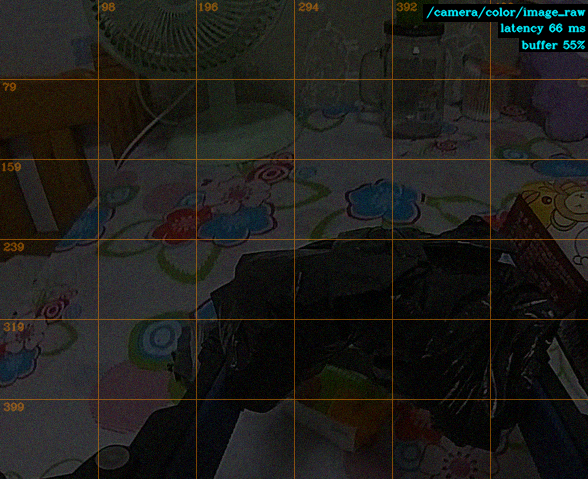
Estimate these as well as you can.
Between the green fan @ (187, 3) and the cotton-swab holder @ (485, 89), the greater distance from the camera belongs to the cotton-swab holder.
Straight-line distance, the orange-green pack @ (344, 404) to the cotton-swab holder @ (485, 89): 19.8 inches.
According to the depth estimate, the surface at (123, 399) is 11.0 inches from the camera.
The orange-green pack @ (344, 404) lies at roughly 9.1 inches from the camera.
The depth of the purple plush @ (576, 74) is 20.2 inches.
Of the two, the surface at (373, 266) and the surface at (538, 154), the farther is the surface at (538, 154).
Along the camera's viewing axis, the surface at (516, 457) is 8.4 inches out.
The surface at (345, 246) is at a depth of 4.1 inches.
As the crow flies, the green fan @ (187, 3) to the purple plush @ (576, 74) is 18.5 inches.
